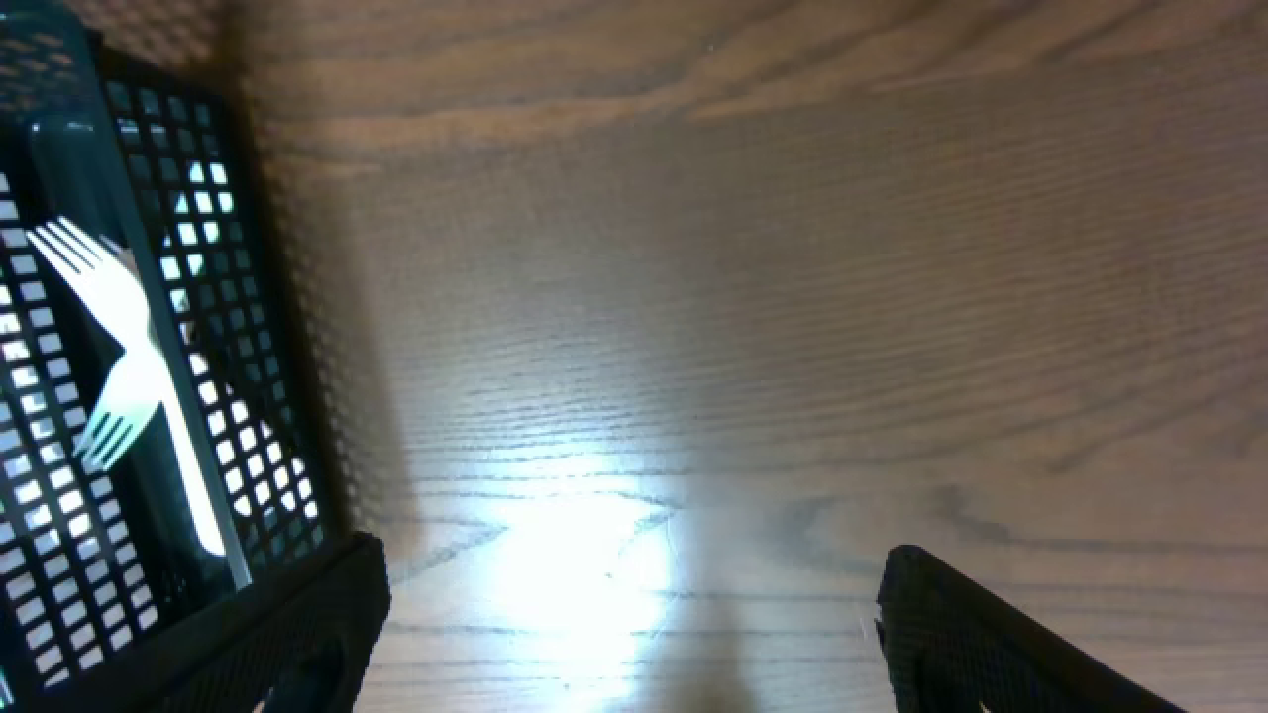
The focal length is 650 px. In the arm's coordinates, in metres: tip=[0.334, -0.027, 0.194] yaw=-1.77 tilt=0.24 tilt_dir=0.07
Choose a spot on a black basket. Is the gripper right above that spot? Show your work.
Black basket: pixel (125, 161)
Spot straight below the gripper: (658, 340)
Error right in the picture ≈ -0.180 m
Error up in the picture ≈ 0.073 m
Picture right, in the arm's axes = (cos(yaw), sin(yaw)) = (cos(-1.77), sin(-1.77)) = (-0.198, -0.980)
Picture up, in the arm's axes = (-sin(yaw), cos(yaw)) = (0.980, -0.198)
Move = error right × picture right + error up × picture up = -0.180 × (-0.198, -0.980) + 0.073 × (0.980, -0.198) = (0.107, 0.162) m
Target = tip + move = (0.334, -0.027) + (0.107, 0.162) = (0.441, 0.135) m
Distance to move = √(0.107² + 0.162²) = 0.194 m
Lined up (within 0.02 m)? 0.194 ≥ 0.02, so no
